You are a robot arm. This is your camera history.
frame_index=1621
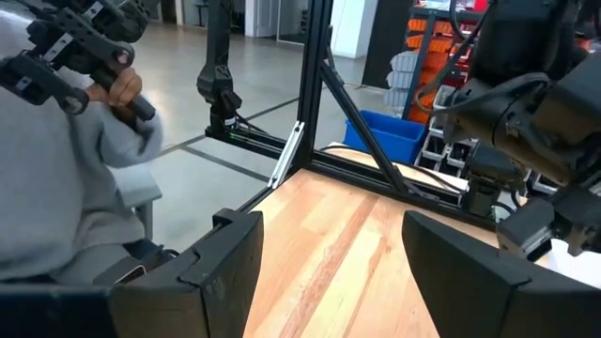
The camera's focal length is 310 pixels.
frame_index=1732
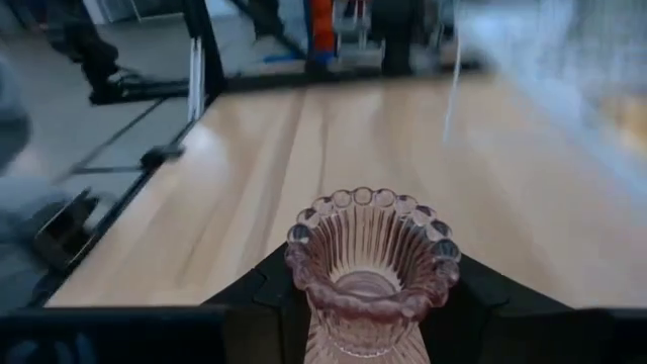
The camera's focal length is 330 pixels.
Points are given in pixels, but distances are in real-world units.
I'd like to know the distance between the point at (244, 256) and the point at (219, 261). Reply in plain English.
0.022 m or so.
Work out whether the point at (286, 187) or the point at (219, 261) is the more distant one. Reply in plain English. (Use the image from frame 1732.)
It would be the point at (286, 187).
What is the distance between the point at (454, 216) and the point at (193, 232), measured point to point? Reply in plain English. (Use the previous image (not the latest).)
Estimated: 1.363 m.
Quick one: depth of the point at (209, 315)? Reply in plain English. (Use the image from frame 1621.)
0.062 m or so.
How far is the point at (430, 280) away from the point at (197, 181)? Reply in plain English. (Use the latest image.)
Approximately 0.386 m.
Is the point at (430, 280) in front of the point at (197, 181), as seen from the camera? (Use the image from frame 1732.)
Yep.
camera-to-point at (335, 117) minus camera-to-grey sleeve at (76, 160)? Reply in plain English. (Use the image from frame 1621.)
I'd say 2.636 m.
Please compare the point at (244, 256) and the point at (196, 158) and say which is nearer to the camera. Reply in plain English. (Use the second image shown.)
The point at (244, 256) is closer to the camera.
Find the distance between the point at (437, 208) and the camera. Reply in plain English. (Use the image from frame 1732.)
I'd say 0.325 m.
